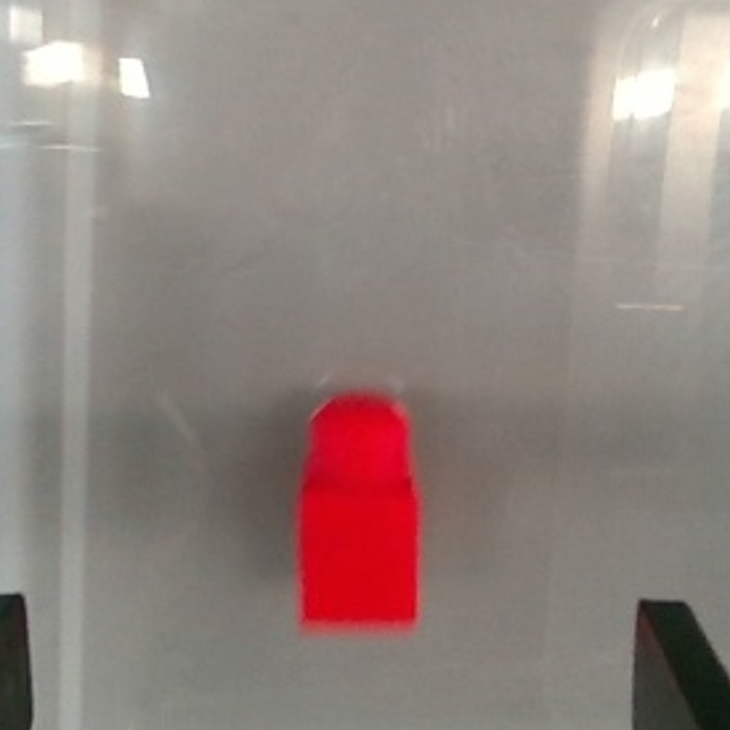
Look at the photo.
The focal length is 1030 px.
the red block measured length - 6.2 centimetres
required jaw opening for the red block - 3.1 centimetres
measured depth of the red block - 26.4 centimetres
